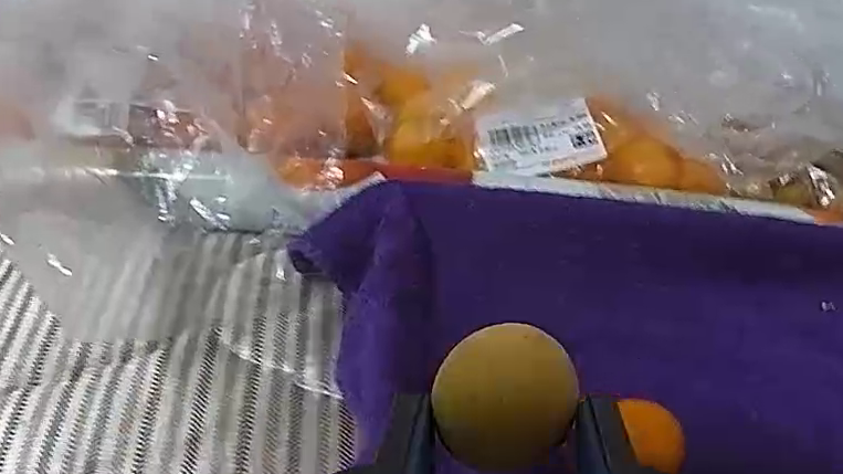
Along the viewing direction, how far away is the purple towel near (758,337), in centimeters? I'd estimate 26.4 cm.
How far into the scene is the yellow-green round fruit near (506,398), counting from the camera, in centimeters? 11.0 cm, roughly.
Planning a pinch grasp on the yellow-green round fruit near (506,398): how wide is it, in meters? About 0.025 m.
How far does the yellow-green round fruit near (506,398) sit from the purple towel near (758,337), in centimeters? Around 18.7 cm.
